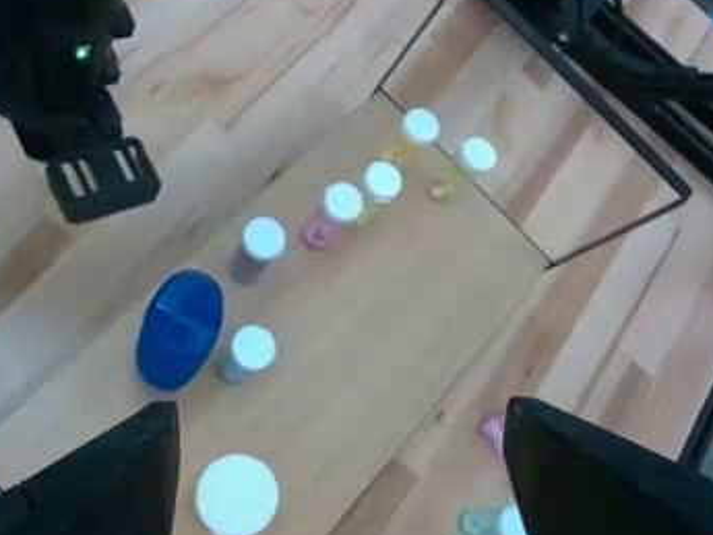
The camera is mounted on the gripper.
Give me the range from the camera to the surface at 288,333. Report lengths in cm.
roughly 46.1cm

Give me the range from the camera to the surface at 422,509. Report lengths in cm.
roughly 50.3cm

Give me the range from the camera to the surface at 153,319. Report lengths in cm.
roughly 34.3cm

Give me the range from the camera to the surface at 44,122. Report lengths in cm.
roughly 33.4cm

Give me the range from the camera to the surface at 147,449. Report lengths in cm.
roughly 8.3cm

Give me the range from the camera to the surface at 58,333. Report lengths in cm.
roughly 44.5cm

